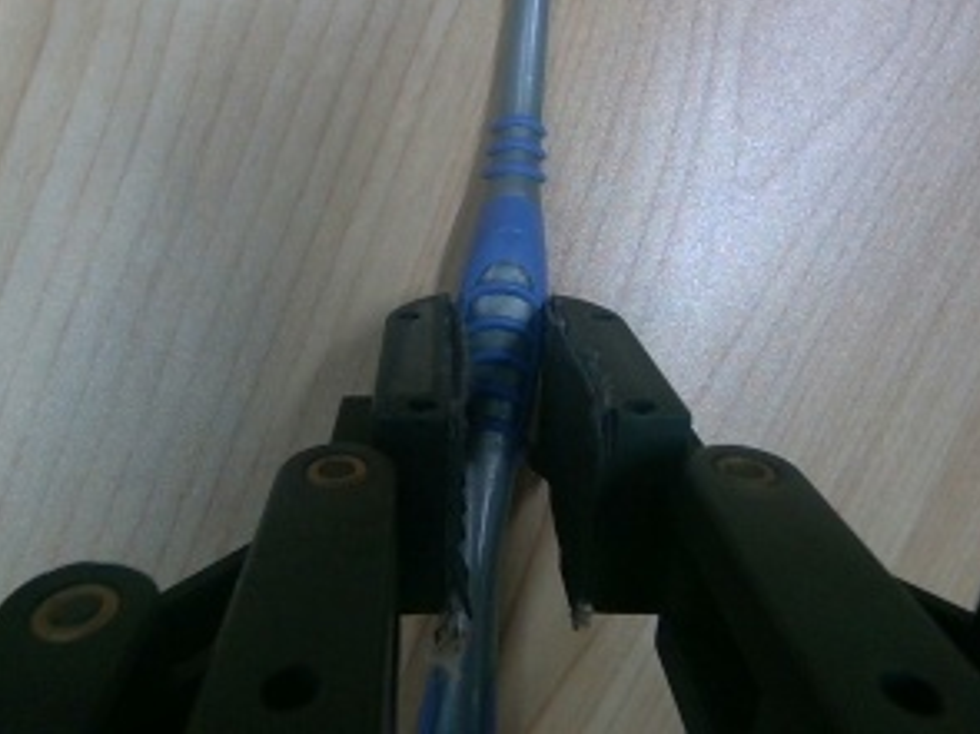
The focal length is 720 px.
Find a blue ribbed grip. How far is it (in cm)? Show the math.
Pixel: (506, 277)
Opposite edges: (466, 270), (545, 279)
Span in pixels = √((545 − 466)² + (279 − 270)²) = 80 px
Real span ≈ 1.0 cm
Depth = focal length × real span ÷ span in pixels = 720 × 1.0 ÷ 80 = 9.0 cm
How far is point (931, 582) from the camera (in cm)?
11.3
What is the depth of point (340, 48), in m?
0.109
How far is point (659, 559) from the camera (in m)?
0.077
